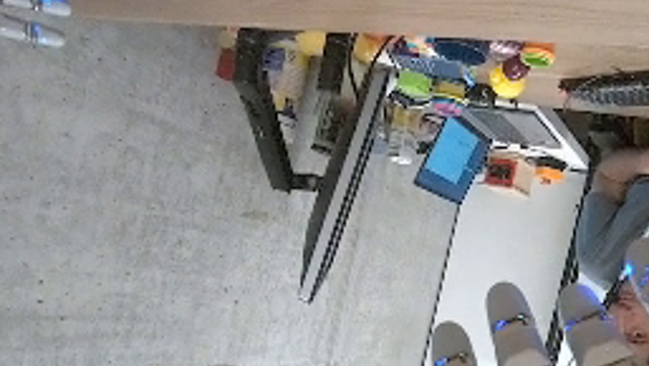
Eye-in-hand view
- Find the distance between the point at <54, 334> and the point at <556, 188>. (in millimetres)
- approx 1928 mm
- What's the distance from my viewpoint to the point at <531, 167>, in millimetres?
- I'd say 2092 mm.
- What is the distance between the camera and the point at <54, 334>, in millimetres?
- 1144 mm or so.
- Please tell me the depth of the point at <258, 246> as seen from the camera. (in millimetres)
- 1559 mm, roughly.
